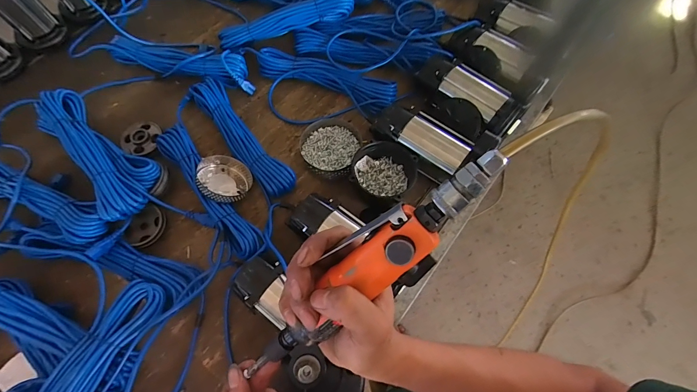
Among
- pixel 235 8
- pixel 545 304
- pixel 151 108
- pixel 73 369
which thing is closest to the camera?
pixel 73 369

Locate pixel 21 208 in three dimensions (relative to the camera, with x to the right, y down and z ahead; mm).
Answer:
(-654, 26, 644)

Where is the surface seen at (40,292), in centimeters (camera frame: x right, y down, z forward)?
(-59.8, 18.7, 62.5)

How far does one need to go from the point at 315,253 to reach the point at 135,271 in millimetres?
528

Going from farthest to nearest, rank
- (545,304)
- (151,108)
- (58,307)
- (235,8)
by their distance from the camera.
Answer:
(545,304), (235,8), (151,108), (58,307)

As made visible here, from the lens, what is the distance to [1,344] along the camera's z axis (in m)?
0.594

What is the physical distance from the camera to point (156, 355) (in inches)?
22.71

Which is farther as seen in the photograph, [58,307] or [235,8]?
[235,8]

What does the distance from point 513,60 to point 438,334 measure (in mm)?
1104

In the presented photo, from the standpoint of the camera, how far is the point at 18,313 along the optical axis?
538 mm

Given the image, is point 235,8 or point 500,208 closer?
point 235,8

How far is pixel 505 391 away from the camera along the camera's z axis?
291 mm

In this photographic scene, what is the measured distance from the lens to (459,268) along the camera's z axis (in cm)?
151.1

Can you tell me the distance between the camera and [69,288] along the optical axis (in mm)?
650

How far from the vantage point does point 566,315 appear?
5.134 ft

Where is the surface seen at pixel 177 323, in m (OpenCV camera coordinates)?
(-0.319, 0.237, 0.598)

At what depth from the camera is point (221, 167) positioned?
2.274 feet

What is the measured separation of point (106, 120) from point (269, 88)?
391 mm

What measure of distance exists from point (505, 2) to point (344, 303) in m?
0.873

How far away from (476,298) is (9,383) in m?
1.482

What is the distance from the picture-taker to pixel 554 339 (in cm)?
140.1

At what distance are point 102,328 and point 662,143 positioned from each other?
2.731m

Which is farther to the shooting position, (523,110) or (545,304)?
(545,304)
